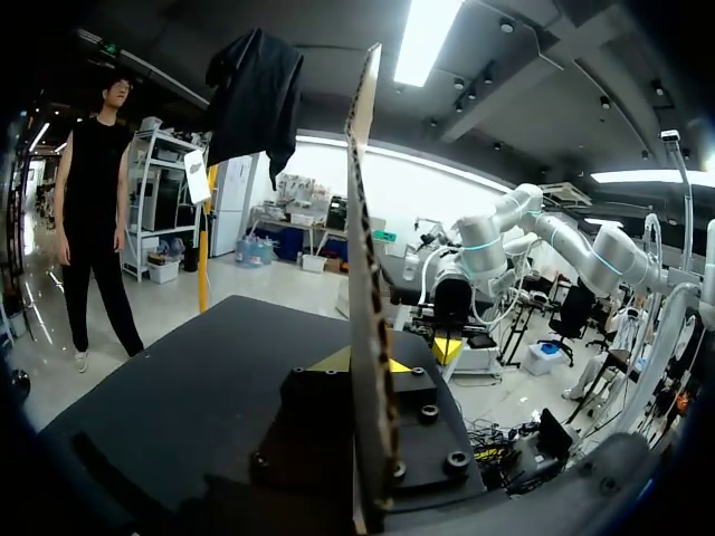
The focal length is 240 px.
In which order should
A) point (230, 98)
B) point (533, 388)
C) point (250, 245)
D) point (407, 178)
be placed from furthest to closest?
point (407, 178) > point (250, 245) > point (533, 388) > point (230, 98)

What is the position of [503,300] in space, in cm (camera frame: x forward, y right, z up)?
(172.3, 122.2, -33.0)

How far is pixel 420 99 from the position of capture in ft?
10.233

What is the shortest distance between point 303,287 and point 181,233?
6.604 ft

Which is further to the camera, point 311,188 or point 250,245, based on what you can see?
point 311,188

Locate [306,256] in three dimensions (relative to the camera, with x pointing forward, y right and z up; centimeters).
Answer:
(406.9, -92.2, 10.4)

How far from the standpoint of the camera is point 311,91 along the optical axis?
10.900ft

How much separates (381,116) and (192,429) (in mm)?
5064

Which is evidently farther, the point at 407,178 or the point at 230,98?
the point at 407,178

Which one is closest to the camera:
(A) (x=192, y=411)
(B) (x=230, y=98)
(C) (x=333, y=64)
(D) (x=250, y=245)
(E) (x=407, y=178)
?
(A) (x=192, y=411)

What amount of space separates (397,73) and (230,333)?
7.346ft

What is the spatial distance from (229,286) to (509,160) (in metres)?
5.809

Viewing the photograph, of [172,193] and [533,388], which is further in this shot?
[172,193]

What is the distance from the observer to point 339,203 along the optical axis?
4.396 meters

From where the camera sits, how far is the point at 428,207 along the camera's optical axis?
4.727 m

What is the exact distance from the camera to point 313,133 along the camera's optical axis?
427.0 cm

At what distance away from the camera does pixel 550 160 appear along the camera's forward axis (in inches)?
131.60

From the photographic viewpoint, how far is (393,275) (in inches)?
61.64

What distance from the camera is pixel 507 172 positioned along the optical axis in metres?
4.223

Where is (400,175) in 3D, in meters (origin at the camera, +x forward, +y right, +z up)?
(4.655, 0.858, 1.803)

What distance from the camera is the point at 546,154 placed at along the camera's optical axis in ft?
10.518

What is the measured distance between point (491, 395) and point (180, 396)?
199.5cm

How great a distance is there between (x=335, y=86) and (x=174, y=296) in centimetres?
382.8
